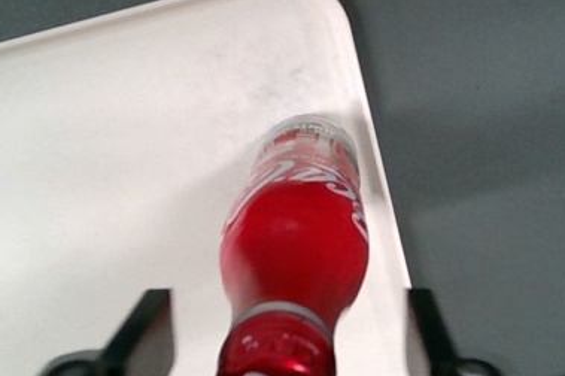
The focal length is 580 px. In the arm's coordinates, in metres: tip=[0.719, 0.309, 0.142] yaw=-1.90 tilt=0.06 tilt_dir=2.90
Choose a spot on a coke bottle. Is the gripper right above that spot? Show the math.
Coke bottle: pixel (292, 252)
Spot straight below the gripper: (281, 314)
Error right in the picture ≈ 0.002 m
Error up in the picture ≈ 0.009 m
Picture right, in the arm's axes = (cos(yaw), sin(yaw)) = (cos(-1.90), sin(-1.90)) = (-0.323, -0.946)
Picture up, in the arm's axes = (-sin(yaw), cos(yaw)) = (0.946, -0.323)
Move = error right × picture right + error up × picture up = 0.002 × (-0.323, -0.946) + 0.009 × (0.946, -0.323) = (0.008, -0.005) m
Goal = tip + move = (0.719, 0.309) + (0.008, -0.005) = (0.727, 0.304) m
Length of the move = √(0.008² + (-0.005)²) = 0.009 m
Lined up (within 0.02 m)? 0.009 < 0.02, so yes
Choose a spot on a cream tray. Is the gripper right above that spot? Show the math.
Cream tray: pixel (58, 178)
Spot straight below the gripper: (281, 314)
Error right in the picture ≈ -0.126 m
Error up in the picture ≈ -0.003 m
Picture right, in the arm's axes = (cos(yaw), sin(yaw)) = (cos(-1.90), sin(-1.90)) = (-0.323, -0.946)
Picture up, in the arm's axes = (-sin(yaw), cos(yaw)) = (0.946, -0.323)
Move = error right × picture right + error up × picture up = -0.126 × (-0.323, -0.946) + (-0.003) × (0.946, -0.323) = (0.038, 0.120) m
Goal = tip + move = (0.719, 0.309) + (0.038, 0.120) = (0.757, 0.429) m
Length of the move = √(0.038² + 0.120²) = 0.126 m
Lined up (within 0.02 m)? 0.126 ≥ 0.02, so no
